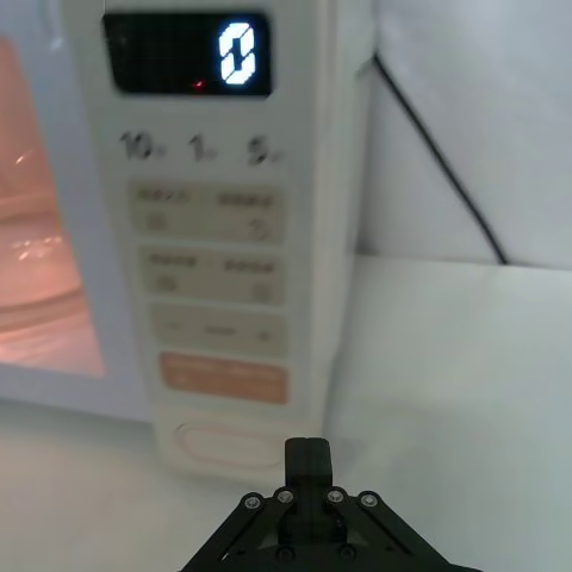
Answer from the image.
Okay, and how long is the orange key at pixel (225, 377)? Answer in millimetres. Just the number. 59
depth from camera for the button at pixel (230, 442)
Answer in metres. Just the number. 0.231
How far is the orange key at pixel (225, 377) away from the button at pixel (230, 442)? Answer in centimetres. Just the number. 4.3
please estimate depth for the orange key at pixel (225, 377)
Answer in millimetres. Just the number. 208
